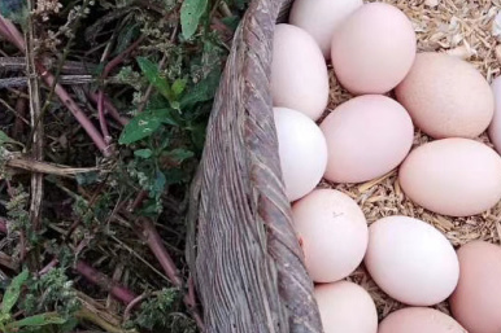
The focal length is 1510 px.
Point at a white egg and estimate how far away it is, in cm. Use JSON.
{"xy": [299, 152], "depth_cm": 66.3}
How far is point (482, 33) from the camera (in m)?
0.759
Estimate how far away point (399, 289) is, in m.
0.675
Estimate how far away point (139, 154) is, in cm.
70.6
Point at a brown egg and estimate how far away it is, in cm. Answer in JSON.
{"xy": [491, 293], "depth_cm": 68.3}
